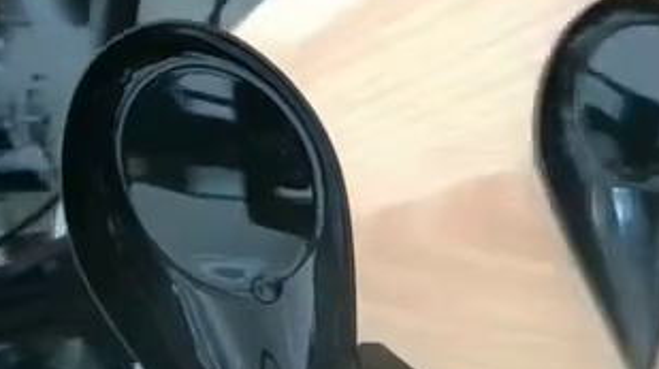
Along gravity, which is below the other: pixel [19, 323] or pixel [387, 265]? Of pixel [19, 323] and pixel [387, 265], pixel [387, 265] is lower.
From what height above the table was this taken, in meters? The camera is 0.176 m above the table.
